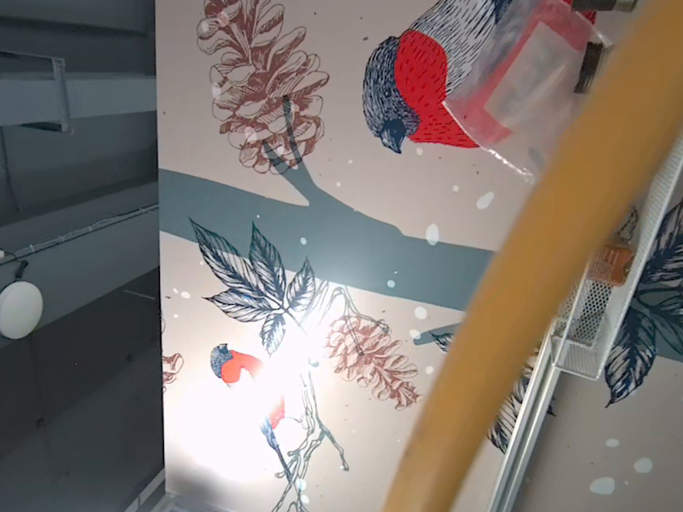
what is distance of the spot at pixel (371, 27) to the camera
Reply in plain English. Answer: Roughly 0.640m.
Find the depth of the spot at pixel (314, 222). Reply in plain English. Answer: Maybe 0.725m.
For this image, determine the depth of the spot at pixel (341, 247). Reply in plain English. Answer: The camera is 0.722m from the spot at pixel (341, 247).
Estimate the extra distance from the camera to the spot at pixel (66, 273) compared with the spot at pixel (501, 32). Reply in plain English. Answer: 1.998m behind.
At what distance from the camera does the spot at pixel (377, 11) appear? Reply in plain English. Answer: The camera is 0.633m from the spot at pixel (377, 11).
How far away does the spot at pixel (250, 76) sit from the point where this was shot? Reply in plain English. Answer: The camera is 0.700m from the spot at pixel (250, 76).
